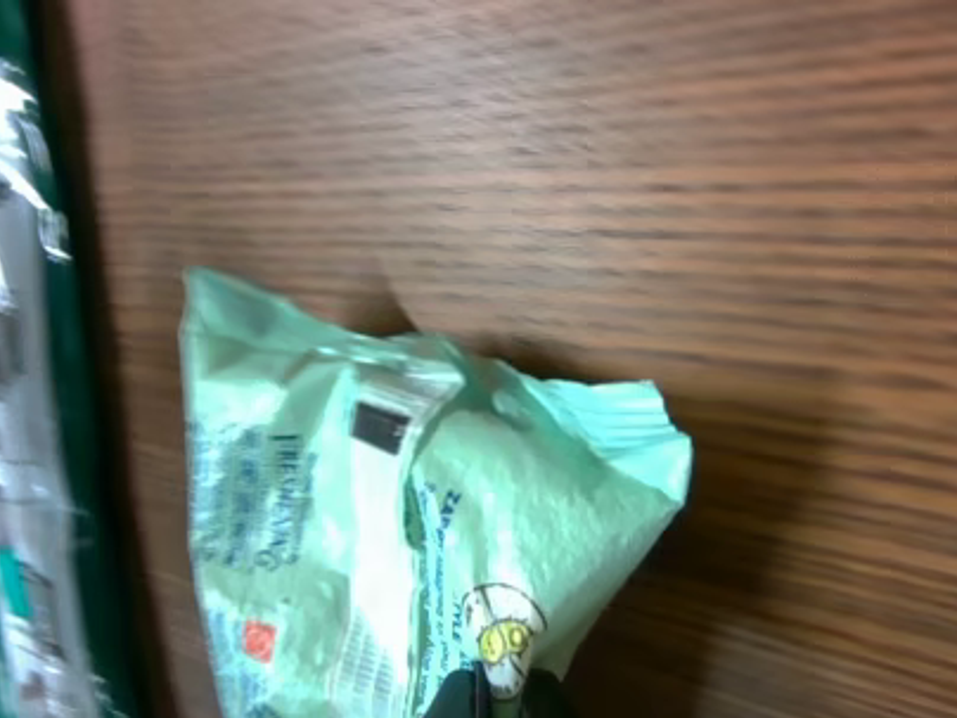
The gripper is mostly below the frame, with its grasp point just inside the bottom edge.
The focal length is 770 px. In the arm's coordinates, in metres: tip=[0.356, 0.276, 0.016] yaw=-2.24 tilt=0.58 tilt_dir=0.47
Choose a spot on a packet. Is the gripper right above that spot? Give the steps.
Packet: pixel (441, 496)
Spot straight below the gripper: (595, 623)
Gap right in the picture ≈ -0.008 m
Gap up in the picture ≈ 0.027 m
Picture right, in the arm's axes = (cos(yaw), sin(yaw)) = (cos(-2.24), sin(-2.24)) = (-0.620, -0.784)
Picture up, in the arm's axes = (-sin(yaw), cos(yaw)) = (0.784, -0.620)
Move = gap right × picture right + gap up × picture up = -0.008 × (-0.620, -0.784) + 0.027 × (0.784, -0.620) = (0.026, -0.010) m
Target = tip + move = (0.356, 0.276) + (0.026, -0.010) = (0.382, 0.266) m
Length of the move = √(0.026² + (-0.010)²) = 0.028 m
Lined up (within 0.02 m)? 0.028 ≥ 0.02, so no
